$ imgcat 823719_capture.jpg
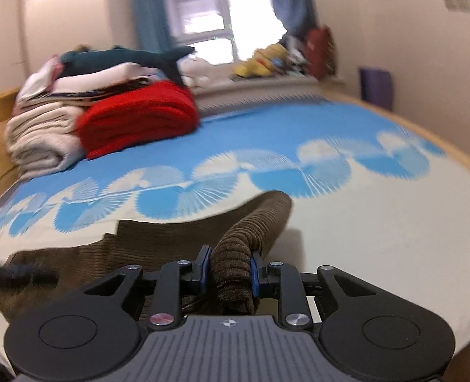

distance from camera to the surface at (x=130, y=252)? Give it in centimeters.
approx. 33.3 centimeters
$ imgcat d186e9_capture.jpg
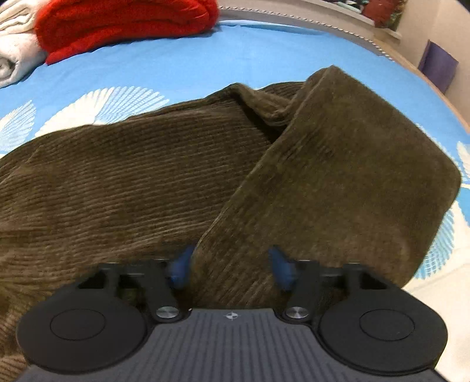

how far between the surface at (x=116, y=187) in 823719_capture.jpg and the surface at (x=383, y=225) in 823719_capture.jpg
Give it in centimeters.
approx. 70.7 centimeters
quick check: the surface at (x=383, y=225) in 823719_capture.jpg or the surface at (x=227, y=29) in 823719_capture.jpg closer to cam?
the surface at (x=383, y=225) in 823719_capture.jpg
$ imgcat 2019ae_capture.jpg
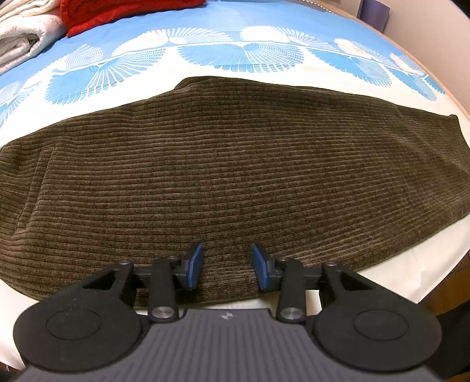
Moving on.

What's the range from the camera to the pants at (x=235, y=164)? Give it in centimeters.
approx. 19.8 centimeters
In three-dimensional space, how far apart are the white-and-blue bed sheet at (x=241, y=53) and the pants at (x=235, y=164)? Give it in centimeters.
approx. 30.9 centimeters
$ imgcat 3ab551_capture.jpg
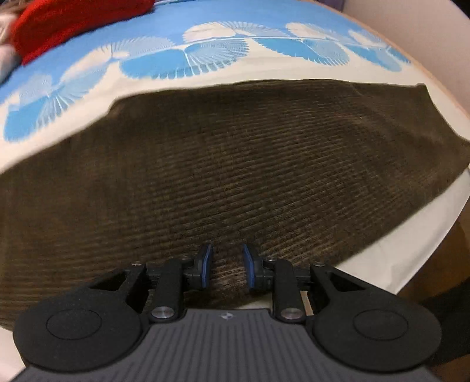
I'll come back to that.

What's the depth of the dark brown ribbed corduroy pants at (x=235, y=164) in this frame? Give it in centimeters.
approx. 19.8 centimeters
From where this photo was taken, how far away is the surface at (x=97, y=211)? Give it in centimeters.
approx. 17.3 centimeters
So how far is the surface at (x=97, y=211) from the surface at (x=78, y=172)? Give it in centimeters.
approx. 5.9 centimeters
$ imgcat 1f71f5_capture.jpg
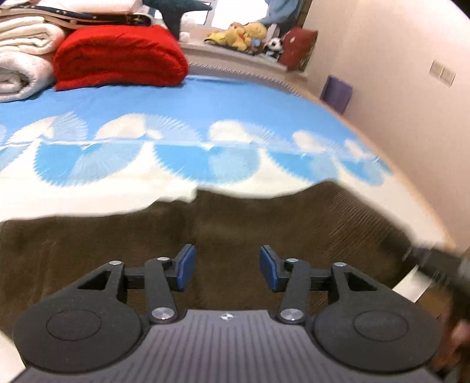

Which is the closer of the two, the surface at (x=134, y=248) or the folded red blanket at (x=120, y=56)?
the surface at (x=134, y=248)
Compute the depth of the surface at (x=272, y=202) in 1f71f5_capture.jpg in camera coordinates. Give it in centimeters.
approx. 36.7 centimeters
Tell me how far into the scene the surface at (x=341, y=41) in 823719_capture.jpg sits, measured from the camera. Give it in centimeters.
approx. 117.8 centimeters
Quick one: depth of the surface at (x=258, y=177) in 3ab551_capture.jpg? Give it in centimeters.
approx. 19.1 centimeters
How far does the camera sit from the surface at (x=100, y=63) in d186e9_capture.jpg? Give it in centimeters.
approx. 41.4 centimeters
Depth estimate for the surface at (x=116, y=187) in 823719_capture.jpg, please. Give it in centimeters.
approx. 64.8 centimeters
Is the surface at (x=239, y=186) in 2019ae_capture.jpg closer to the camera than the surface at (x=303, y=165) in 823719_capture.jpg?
yes
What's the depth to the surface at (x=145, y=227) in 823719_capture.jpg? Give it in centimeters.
approx. 37.0 centimeters
